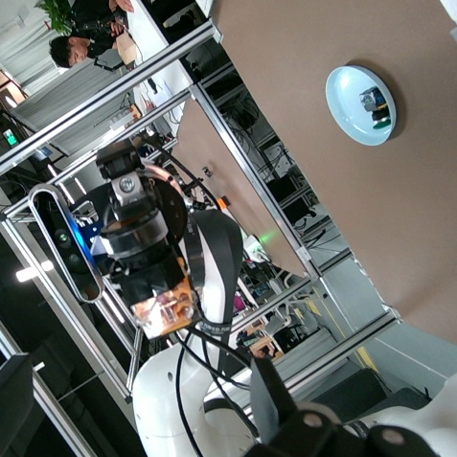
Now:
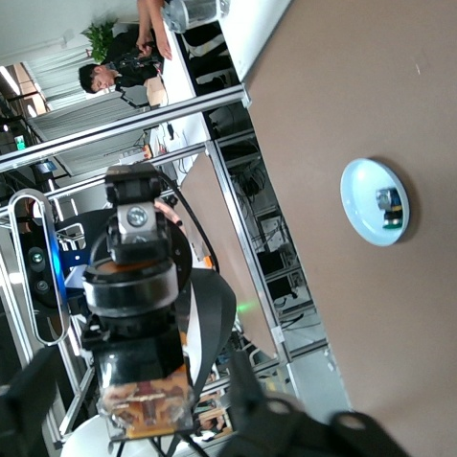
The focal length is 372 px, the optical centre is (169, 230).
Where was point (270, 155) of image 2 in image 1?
[254, 85]
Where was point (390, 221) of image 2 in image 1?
[379, 120]
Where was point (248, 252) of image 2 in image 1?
[257, 184]
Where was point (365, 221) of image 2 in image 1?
[356, 126]
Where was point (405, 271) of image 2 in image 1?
[404, 164]
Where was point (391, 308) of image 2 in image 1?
[399, 202]
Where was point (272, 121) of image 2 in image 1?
[247, 50]
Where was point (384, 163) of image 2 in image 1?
[362, 65]
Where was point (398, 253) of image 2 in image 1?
[393, 149]
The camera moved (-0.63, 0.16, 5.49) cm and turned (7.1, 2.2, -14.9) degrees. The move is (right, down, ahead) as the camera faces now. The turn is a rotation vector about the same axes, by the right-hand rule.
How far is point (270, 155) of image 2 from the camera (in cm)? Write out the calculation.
In image 1: (254, 85)
Lens distortion: small
Corrected for the turn = (254, 85) rotated by (-7.1, -2.2, 14.9) degrees = (264, 160)
Parallax in x = 264 - 270 = -6 px, too small to triangulate
Depth by eye ≈ 121.0 cm
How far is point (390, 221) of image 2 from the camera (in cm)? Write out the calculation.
In image 1: (379, 120)
Lens distortion: small
Corrected for the turn = (379, 120) rotated by (-7.1, -2.2, 14.9) degrees = (371, 223)
Parallax in x = 371 - 390 = -19 px
Pixels from centre = 371 - 169 = 202 px
Depth = (focal length * move right - pixels from centre * move ahead) / parallax = (372 * (-0.63) - 202 * 5.49) / (-19) = (-234.36 - 1108.98) / (-19) = -1343.34 / (-19) = 70.7 cm
